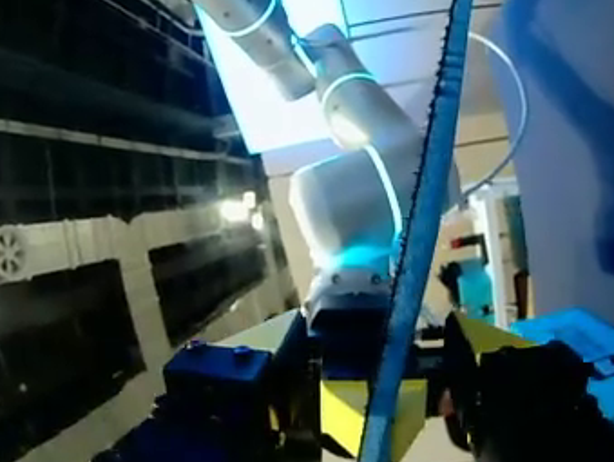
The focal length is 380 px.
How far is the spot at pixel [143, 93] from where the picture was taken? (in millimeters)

4133 millimeters

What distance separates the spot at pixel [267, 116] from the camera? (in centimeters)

183.8 centimeters

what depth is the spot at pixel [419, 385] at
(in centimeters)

14.8 centimeters

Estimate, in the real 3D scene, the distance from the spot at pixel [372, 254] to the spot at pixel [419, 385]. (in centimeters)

21.9 centimeters

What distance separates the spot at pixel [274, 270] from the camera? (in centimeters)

617.1 centimeters

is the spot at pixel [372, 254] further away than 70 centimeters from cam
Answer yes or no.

no

